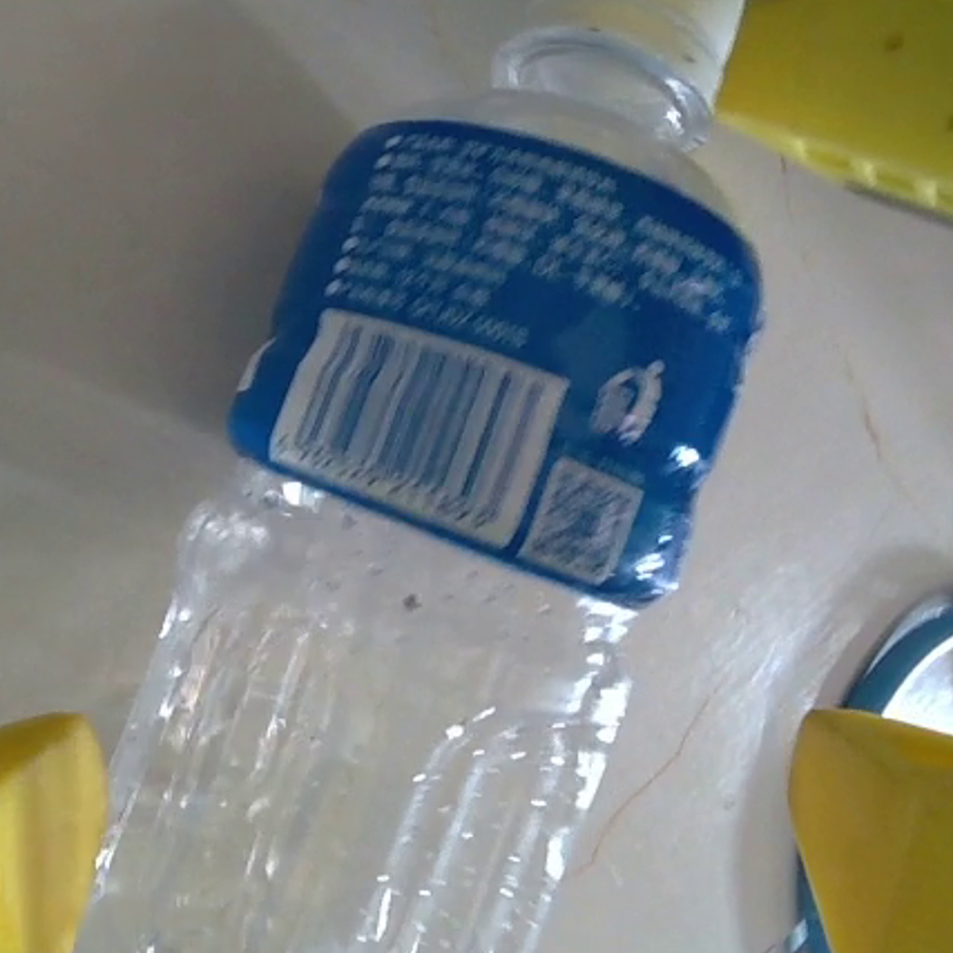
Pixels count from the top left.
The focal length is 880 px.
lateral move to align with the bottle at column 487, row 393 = Right by 4 millimetres
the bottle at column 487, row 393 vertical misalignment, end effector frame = Up by 36 millimetres
